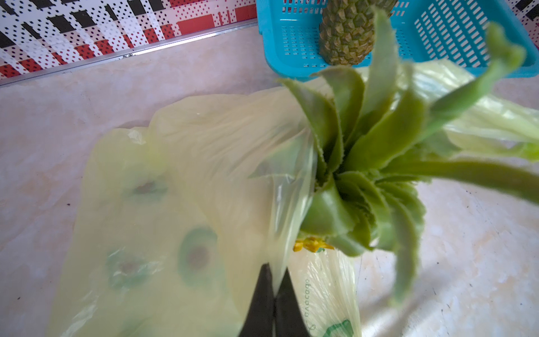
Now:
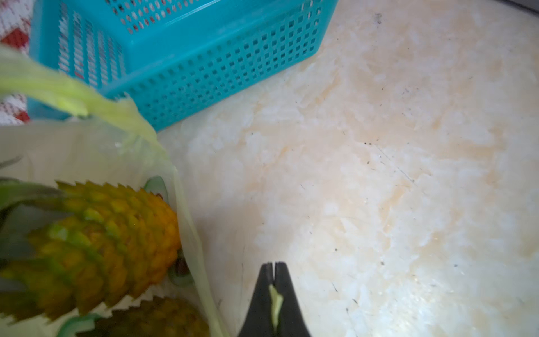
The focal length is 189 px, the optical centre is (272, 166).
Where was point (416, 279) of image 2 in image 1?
[493, 303]
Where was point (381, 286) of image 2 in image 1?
[469, 300]
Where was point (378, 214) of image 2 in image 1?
[471, 247]
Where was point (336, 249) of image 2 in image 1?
[438, 262]
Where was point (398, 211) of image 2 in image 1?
[485, 250]
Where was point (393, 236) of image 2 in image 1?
[480, 267]
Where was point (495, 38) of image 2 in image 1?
out of view
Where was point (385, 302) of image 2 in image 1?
[470, 313]
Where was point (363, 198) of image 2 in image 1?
[462, 231]
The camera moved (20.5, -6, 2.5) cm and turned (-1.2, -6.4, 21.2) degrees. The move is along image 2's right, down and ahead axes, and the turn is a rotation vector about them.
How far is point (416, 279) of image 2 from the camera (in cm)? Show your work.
In image 1: (493, 303)
Lens distortion: small, but non-square pixels can throw off triangulation
Depth by eye ~ 17.9 cm
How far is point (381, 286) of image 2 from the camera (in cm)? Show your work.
In image 1: (469, 300)
Lens distortion: small, but non-square pixels can throw off triangulation
Depth by eye ~ 18.2 cm
